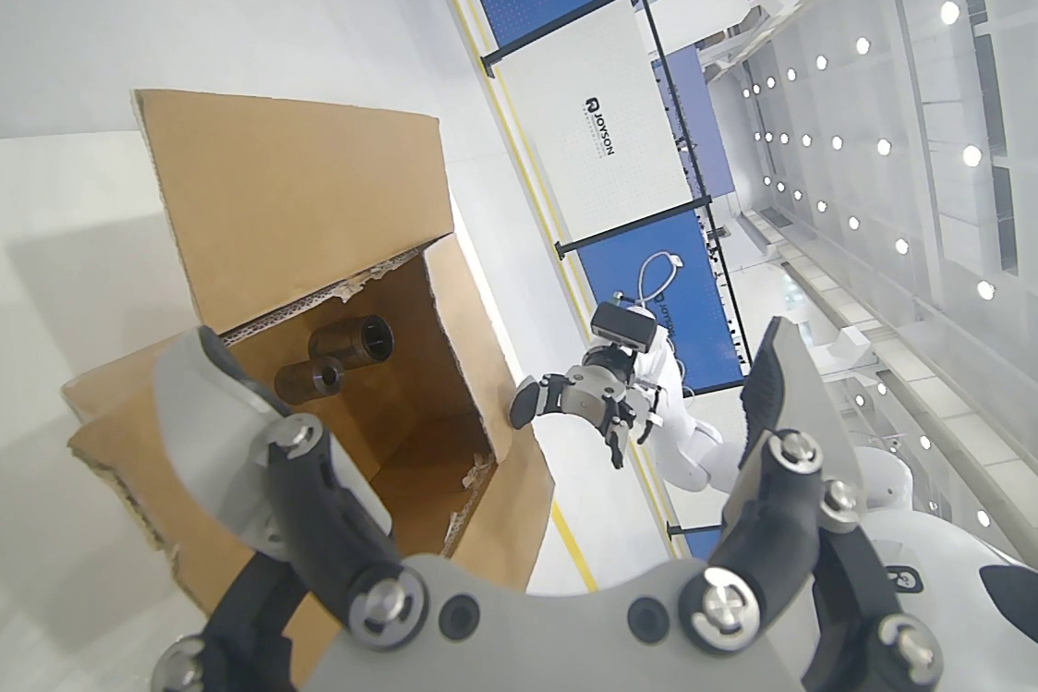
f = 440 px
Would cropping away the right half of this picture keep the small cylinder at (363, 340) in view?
Yes
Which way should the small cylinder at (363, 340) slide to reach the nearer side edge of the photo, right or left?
Left
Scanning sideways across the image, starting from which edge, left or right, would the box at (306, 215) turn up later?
Right
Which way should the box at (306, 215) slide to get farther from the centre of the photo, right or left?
Left
